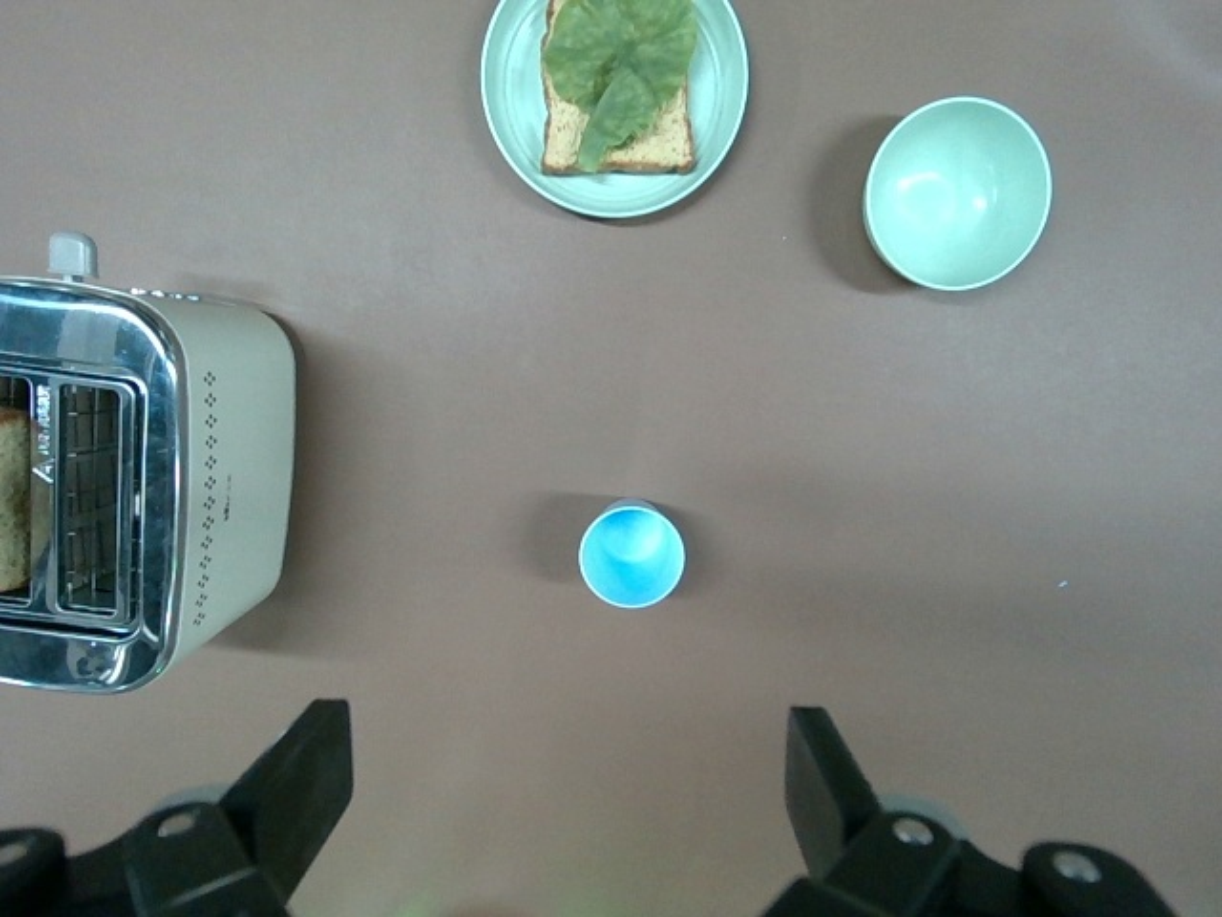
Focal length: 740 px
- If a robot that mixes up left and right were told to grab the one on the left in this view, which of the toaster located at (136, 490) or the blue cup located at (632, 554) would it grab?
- the blue cup
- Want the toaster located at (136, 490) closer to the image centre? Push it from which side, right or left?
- left
